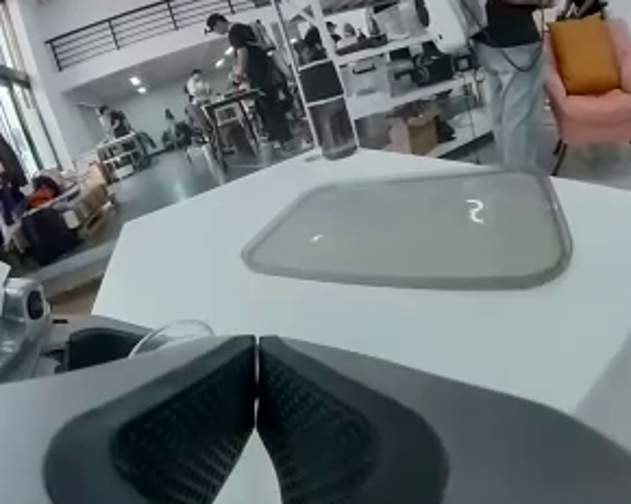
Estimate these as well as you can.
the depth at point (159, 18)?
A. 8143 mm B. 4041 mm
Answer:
B
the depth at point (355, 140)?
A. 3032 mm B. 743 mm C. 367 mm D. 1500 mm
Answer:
B
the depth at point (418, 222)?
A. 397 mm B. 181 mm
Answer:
A
